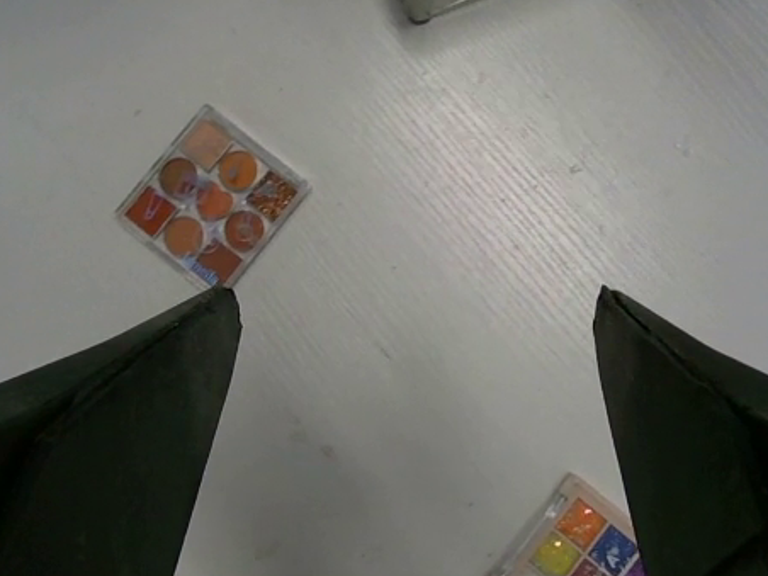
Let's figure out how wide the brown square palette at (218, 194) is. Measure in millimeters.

68 millimeters.

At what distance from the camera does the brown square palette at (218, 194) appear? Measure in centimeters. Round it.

32 centimeters.

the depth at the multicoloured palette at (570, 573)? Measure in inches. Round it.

12 inches.

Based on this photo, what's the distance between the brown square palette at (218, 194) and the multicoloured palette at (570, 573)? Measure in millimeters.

243 millimeters.

